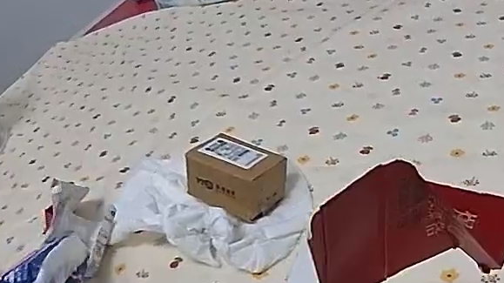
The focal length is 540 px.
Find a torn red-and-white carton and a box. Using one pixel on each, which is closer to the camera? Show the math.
Torn red-and-white carton: pixel (393, 218), depth ≈ 15.7 cm
Box: pixel (232, 176), depth ≈ 26.6 cm
Depths: 15.7 < 26.6
Closer: torn red-and-white carton
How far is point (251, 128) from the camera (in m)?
0.362
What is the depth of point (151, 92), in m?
0.452
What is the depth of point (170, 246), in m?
0.290
